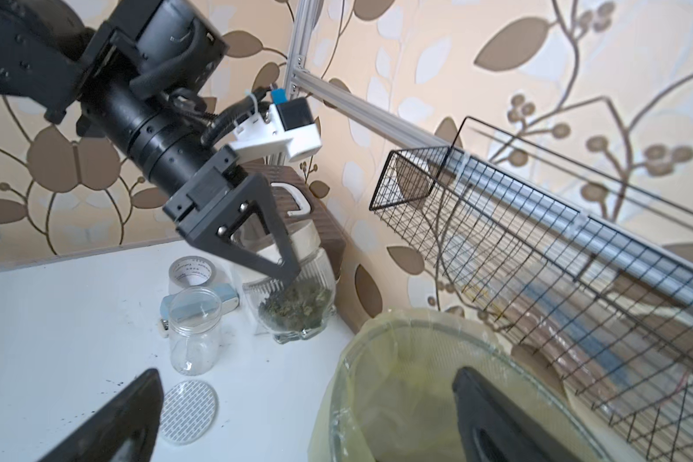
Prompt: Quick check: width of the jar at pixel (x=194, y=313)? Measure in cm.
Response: About 8.5 centimeters

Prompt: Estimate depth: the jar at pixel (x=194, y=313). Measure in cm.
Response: About 51.6 centimeters

